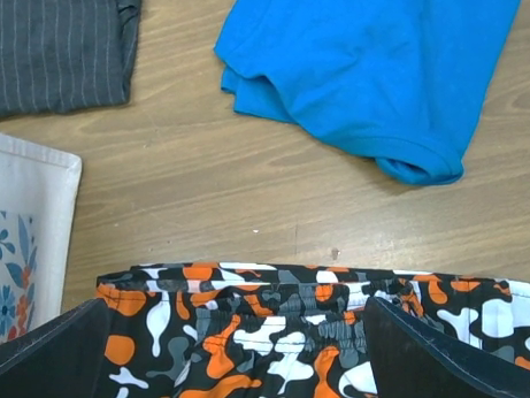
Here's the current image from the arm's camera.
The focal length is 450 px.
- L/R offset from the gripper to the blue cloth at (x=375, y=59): 4in to the right
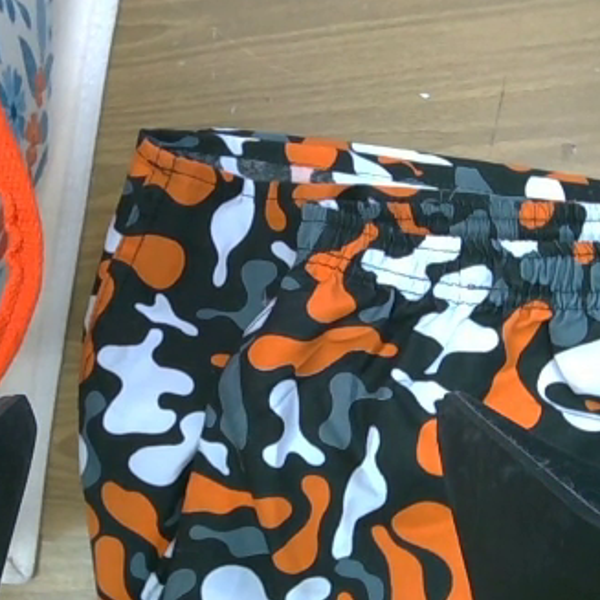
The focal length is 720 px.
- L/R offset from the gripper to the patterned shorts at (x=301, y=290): 1in to the right
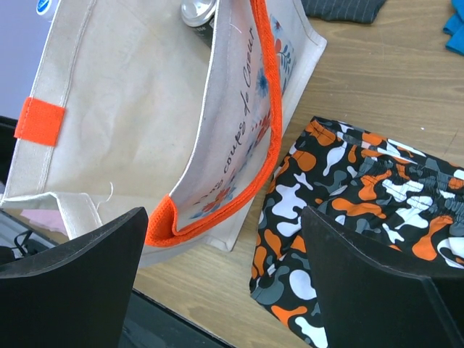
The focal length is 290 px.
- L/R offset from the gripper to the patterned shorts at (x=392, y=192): 7in to the right
